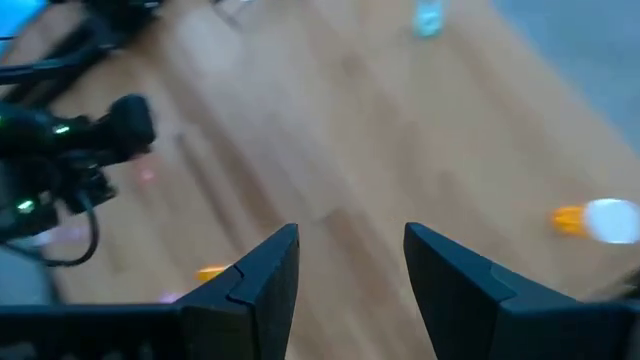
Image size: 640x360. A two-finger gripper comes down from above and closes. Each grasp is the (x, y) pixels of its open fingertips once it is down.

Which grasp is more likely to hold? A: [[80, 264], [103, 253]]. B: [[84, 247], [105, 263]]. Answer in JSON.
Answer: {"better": "B", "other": "too_narrow"}

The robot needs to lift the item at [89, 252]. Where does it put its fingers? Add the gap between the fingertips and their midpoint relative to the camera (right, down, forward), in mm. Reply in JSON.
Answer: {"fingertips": [[83, 249], [101, 268]], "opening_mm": 49, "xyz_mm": [-382, 127, 526]}

